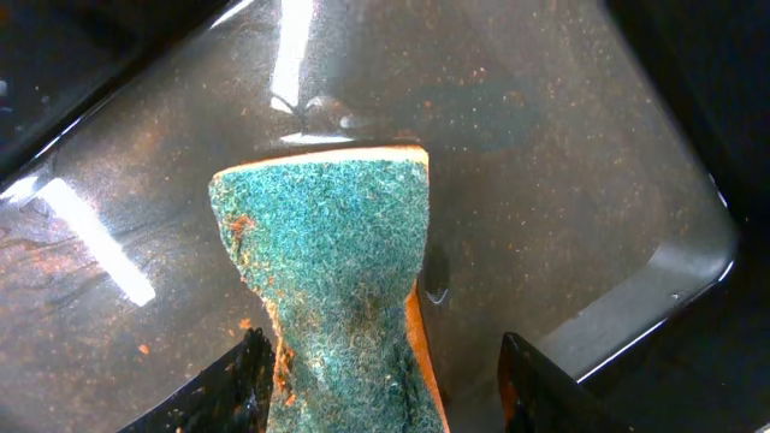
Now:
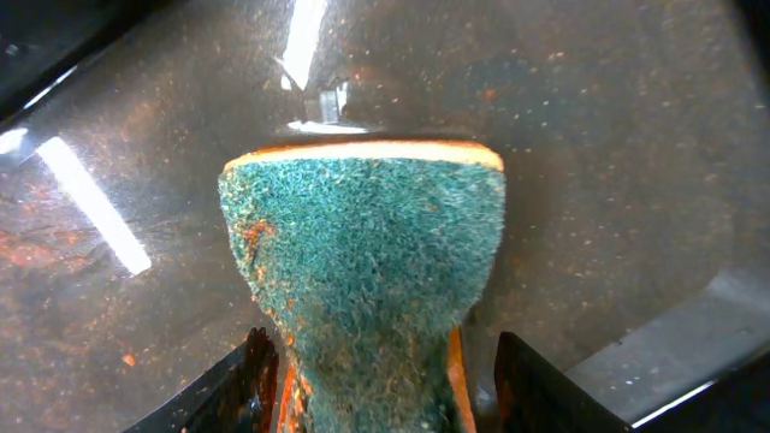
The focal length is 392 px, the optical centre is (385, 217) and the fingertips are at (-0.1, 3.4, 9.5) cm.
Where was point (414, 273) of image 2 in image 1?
[365, 249]
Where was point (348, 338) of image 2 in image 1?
[316, 302]
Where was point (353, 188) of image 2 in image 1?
[310, 184]
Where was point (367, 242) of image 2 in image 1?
[325, 225]
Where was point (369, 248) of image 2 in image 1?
[327, 230]
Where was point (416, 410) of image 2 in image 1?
[379, 363]
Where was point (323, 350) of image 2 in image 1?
[297, 315]
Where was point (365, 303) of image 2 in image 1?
[326, 273]
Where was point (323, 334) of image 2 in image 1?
[296, 302]
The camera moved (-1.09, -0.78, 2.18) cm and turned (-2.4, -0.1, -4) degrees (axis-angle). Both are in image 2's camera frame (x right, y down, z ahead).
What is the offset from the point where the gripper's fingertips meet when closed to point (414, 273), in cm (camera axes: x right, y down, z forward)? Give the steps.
Same point in image 1: (365, 249)
Lens distortion: small
Corrected for the turn = (365, 249) rotated by (2.4, 0.1, 4) degrees = (364, 231)
Disparity in x = 364 - 414 = -50 px
Pixels from centre = 364 - 385 = -21 px
Depth = (focal length · move right - pixels from centre · move ahead) / disparity = (392 · (-1.09) - (-21) · 2.18) / (-50) = (-427.28 - (-45.78)) / (-50) = -381.5 / (-50) = 7.6 cm
Right of the camera = (x - centre x) · depth / focal length = (414 - 385) · 7.6 / 392 = 0.6 cm
Down from the camera = (y - centre y) · depth / focal length = (273 - 217) · 7.6 / 392 = 1.1 cm
Offset = (right, down, depth) - fingertips = (0.6, 1.1, 7.6) - (-0.1, 3.4, 9.5) = (0.7, -2.3, -1.9) cm
Would closing now pinch that exact spot? no
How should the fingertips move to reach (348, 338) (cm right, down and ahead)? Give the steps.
Same point in image 1: (316, 302)
Lens distortion: small
Corrected for the turn = (316, 302) rotated by (2.4, 0.1, 4) degrees = (312, 280)
Disparity in y = 280 - 338 = -58 px
Pixels from centre = 280 - 217 = 63 px
Depth = (focal length · move down - pixels from centre · move ahead) / disparity = (392 · (-0.78) - 63 · 2.18) / (-58) = (-305.76 - 137.34) / (-58) = -443.1 / (-58) = 7.6 cm
Right of the camera = (x - centre x) · depth / focal length = (348 - 385) · 7.6 / 392 = -0.7 cm
Down from the camera = (y - centre y) · depth / focal length = (338 - 217) · 7.6 / 392 = 2.3 cm
Offset = (right, down, depth) - fingertips = (-0.7, 2.3, 7.6) - (-0.1, 3.4, 9.5) = (-0.6, -1.1, -1.9) cm
Would closing now pinch that exact spot? maybe
